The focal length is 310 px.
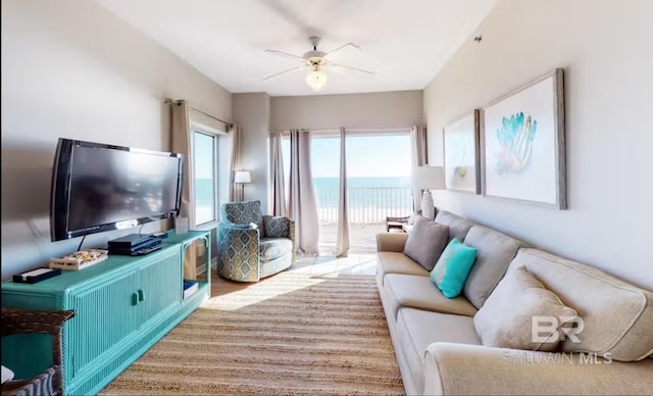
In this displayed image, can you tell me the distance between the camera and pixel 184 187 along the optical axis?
3.37 meters

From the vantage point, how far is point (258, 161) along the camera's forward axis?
4941mm

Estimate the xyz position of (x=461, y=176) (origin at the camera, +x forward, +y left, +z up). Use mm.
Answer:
(3279, -1408, 228)

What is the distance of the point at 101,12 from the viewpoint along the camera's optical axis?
2463 mm

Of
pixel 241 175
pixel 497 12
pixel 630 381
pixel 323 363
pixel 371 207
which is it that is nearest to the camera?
pixel 630 381

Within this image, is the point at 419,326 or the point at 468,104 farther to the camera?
the point at 468,104

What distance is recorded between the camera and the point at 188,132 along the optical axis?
338 centimetres

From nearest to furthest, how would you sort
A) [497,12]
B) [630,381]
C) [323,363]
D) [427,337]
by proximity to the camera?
[630,381]
[427,337]
[323,363]
[497,12]

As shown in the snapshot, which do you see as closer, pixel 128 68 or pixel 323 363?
pixel 323 363

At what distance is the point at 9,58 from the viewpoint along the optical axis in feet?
1.83

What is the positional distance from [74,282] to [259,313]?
1503mm

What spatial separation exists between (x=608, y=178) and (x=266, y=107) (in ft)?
14.3

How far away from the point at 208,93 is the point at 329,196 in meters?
2.85

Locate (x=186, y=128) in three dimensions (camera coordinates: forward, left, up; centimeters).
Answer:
(335, 149, 74)

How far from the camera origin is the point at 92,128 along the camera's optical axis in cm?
235

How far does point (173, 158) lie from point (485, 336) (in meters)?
2.70

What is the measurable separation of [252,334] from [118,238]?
1.27 m

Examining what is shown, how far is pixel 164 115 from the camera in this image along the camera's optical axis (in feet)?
10.7

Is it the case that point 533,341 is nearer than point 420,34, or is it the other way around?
point 533,341

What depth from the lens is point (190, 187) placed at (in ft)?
11.2

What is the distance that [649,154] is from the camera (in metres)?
1.29

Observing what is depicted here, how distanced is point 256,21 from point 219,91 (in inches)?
76.7

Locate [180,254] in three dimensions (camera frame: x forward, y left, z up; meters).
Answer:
(2.70, 1.26, -0.49)
